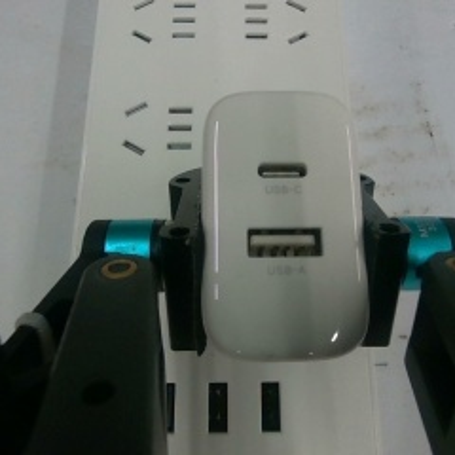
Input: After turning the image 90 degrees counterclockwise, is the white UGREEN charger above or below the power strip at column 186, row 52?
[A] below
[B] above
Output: [B] above
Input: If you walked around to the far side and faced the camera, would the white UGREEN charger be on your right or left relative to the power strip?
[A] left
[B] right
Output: [A] left
